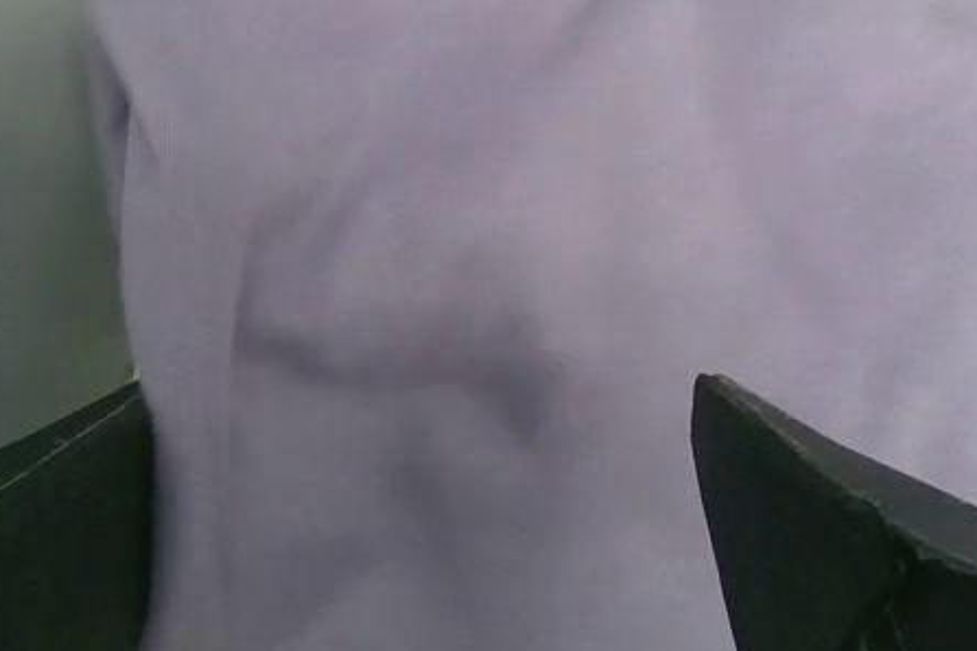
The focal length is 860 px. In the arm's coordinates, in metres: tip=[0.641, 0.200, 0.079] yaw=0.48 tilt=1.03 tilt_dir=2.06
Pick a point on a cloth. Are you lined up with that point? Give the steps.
Cloth: pixel (453, 210)
Going straight down, the gripper lands at: (449, 396)
Gap right in the picture ≈ 0.001 m
Gap up in the picture ≈ 0.040 m
Picture right, in the arm's axes = (cos(yaw), sin(yaw)) = (cos(0.48), sin(0.48)) = (0.887, 0.462)
Picture up, in the arm's axes = (-sin(yaw), cos(yaw)) = (-0.462, 0.887)
Move = gap right * picture right + gap up * picture up = 0.001 * (0.887, 0.462) + 0.040 * (-0.462, 0.887) = (-0.018, 0.036) m
Goal = tip + move = (0.641, 0.200) + (-0.018, 0.036) = (0.623, 0.236) m
Length of the move = sqrt((-0.018)^2 + 0.036^2) = 0.040 m
Lined up (within 0.02 m)? 0.040 >= 0.02, so no
